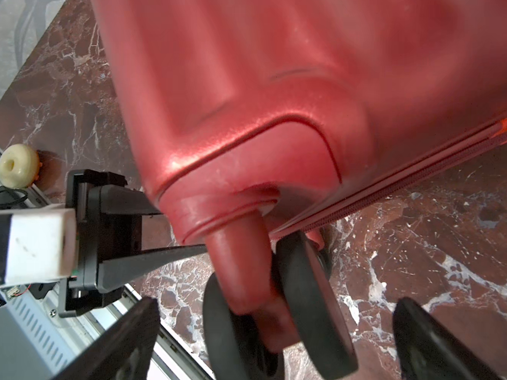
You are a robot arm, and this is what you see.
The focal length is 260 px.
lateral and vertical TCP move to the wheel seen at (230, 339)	left 0.6 in, then down 0.1 in
